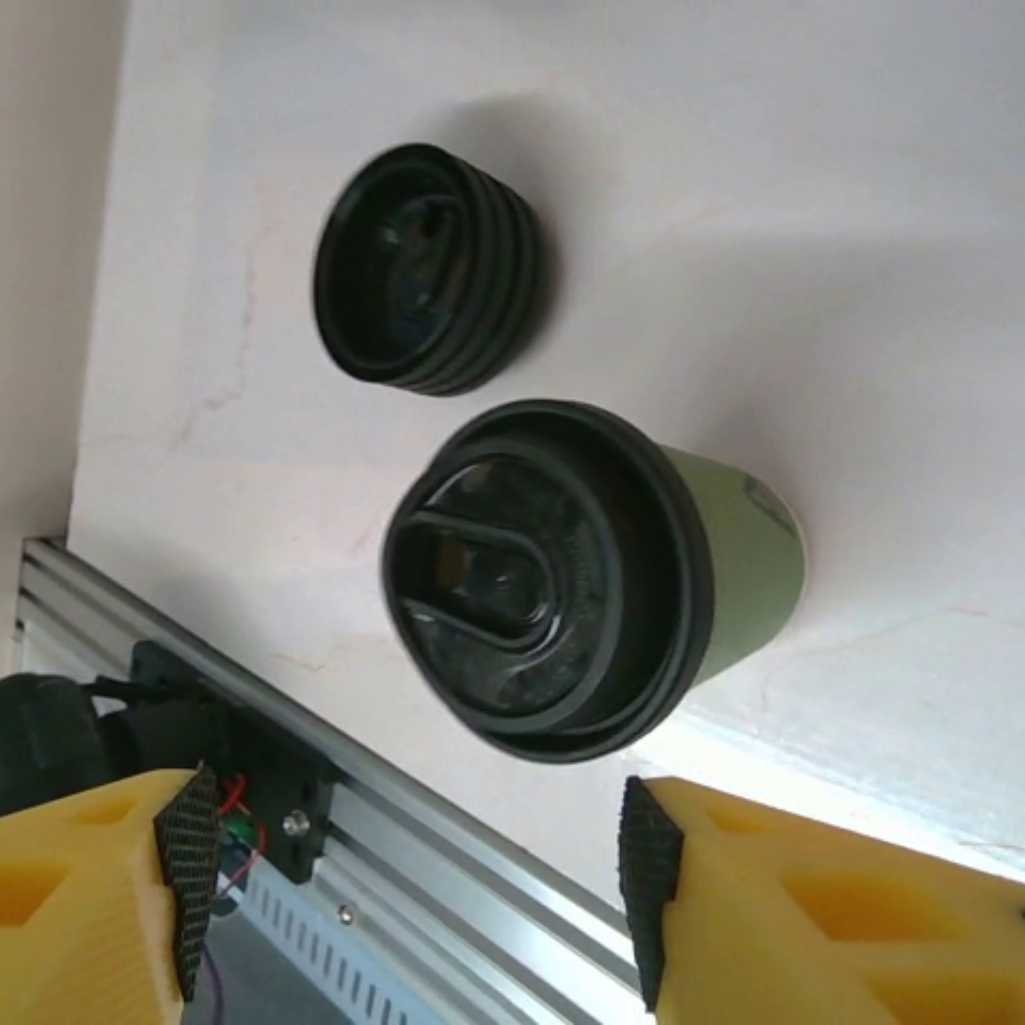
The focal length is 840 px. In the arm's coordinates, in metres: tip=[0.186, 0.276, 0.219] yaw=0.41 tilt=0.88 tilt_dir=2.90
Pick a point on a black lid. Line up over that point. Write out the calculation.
Black lid: at (552, 596)
Where the gripper would land: (911, 639)
Offset right in the image ≈ -0.043 m
Offset up in the image ≈ 0.017 m
Image right, in the arm's axes = (cos(yaw), sin(yaw)) = (cos(0.41), sin(0.41)) = (0.917, 0.399)
Image up, in the arm's axes = (-sin(yaw), cos(yaw)) = (-0.399, 0.917)
Move = offset right · image right + offset up · image up = -0.043 · (0.917, 0.399) + 0.017 · (-0.399, 0.917) = (-0.046, -0.002) m
New position = tip + move = (0.186, 0.276) + (-0.046, -0.002) = (0.140, 0.274) m
Distance to move = √((-0.046)² + (-0.002)²) = 0.046 m
Lined up before the move (within 0.02 m)? 0.046 ≥ 0.02, so no
